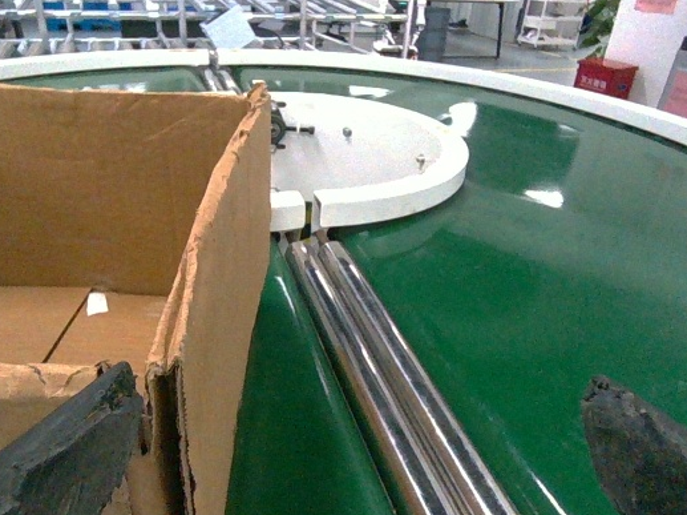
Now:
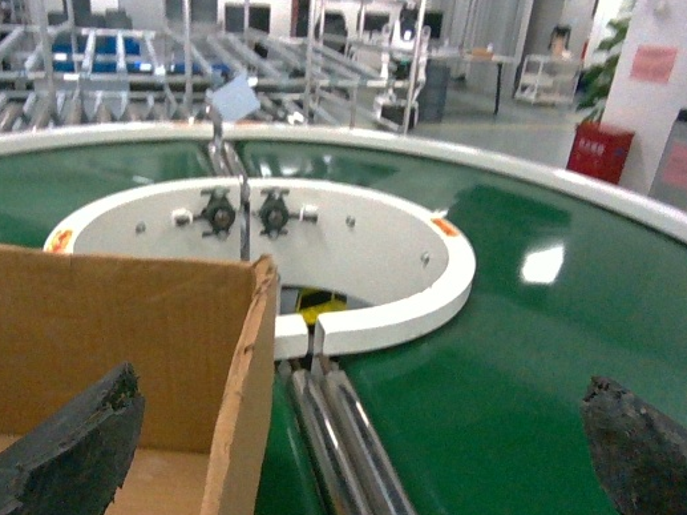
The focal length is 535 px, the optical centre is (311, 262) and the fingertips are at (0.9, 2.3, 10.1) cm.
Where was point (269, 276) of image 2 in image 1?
[262, 98]
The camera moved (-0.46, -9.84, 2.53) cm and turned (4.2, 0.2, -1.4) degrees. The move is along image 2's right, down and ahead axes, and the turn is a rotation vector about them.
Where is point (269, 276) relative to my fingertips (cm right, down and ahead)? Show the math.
In image 1: (262, 98)
Lens distortion: small
With the camera's turn undone = (262, 98) rotated by (-4.2, -0.2, 1.4) degrees = (265, 139)
Shift in y = 139 - 276 = -137 px
Pixels from centre = 139 - 262 = -123 px
Depth = (focal length * move down - pixels from centre * move ahead) / shift = (535 * (-9.84) - (-123) * 2.53) / (-137) = (-5264.4 - (-311.19)) / (-137) = -4953.21 / (-137) = 36.2 cm
Right of the camera = (x - centre x) * depth / focal length = (269 - 311) * 36.2 / 535 = -2.8 cm
Down from the camera = (y - centre y) * depth / focal length = (276 - 262) * 36.2 / 535 = 0.9 cm
Offset = (right, down, depth) - fingertips = (-2.8, 0.9, 36.2) - (0.9, 2.3, 10.1) = (-3.7, -1.4, 26.1) cm
Between the fingers? no
